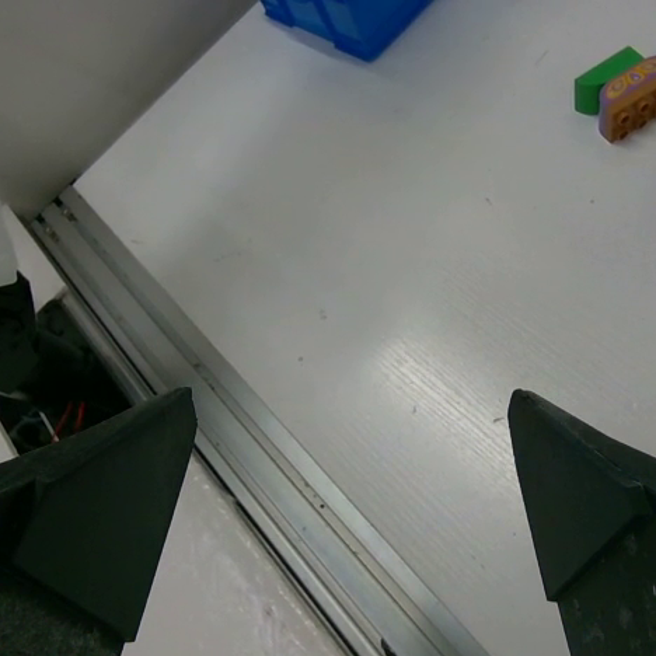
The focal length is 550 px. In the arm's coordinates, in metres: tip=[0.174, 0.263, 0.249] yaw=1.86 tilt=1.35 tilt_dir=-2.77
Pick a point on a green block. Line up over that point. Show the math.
Green block: pixel (588, 84)
Spot straight below the gripper: (494, 519)
Offset right in the image ≈ 0.105 m
Offset up in the image ≈ 0.305 m
Image right, in the arm's axes = (cos(yaw), sin(yaw)) = (cos(1.86), sin(1.86)) = (-0.285, 0.958)
Image up, in the arm's axes = (-sin(yaw), cos(yaw)) = (-0.958, -0.285)
Move = offset right × image right + offset up × image up = 0.105 × (-0.285, 0.958) + 0.305 × (-0.958, -0.285) = (-0.322, 0.014) m
Goal = tip + move = (0.174, 0.263) + (-0.322, 0.014) = (-0.148, 0.277) m
Length of the move = √((-0.322)² + 0.014²) = 0.322 m
Lined up already (within 0.02 m)? 0.322 ≥ 0.02, so no
